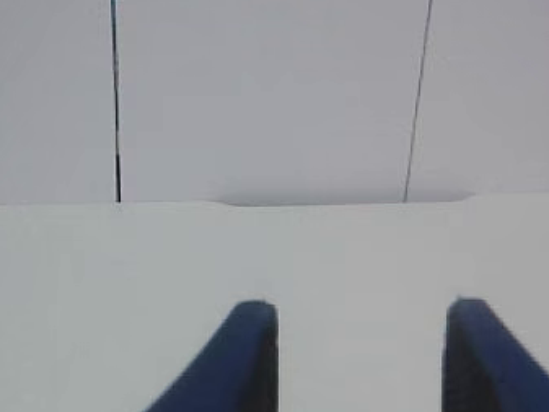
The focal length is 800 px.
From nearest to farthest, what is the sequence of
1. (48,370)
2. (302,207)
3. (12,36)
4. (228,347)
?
1. (228,347)
2. (48,370)
3. (12,36)
4. (302,207)

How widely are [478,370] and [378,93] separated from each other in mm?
992

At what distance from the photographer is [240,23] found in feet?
3.248

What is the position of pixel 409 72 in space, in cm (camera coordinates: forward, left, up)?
(105.7, -18.1, 17.9)

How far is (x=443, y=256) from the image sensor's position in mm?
994

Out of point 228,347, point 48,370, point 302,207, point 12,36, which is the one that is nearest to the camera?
point 228,347

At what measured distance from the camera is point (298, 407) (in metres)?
0.732

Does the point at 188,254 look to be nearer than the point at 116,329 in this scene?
No

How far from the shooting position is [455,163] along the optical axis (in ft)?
3.726

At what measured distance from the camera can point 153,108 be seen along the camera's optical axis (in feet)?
3.369

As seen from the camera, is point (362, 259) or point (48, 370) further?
point (362, 259)

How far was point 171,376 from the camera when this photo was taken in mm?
763

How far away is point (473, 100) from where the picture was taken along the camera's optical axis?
109.2 centimetres

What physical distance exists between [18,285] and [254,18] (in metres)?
0.412

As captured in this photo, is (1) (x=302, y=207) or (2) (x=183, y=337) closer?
(2) (x=183, y=337)

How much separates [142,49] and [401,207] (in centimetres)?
41.0

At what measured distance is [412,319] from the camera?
866 mm

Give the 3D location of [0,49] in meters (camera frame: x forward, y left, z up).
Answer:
(0.962, 0.318, 0.184)

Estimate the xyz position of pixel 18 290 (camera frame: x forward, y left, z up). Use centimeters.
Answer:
(88.1, 26.6, -8.7)

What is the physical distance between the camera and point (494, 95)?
3.585 ft

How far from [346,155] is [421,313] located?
0.301m

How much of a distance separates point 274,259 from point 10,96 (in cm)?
37.3

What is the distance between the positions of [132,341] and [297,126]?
15.35 inches
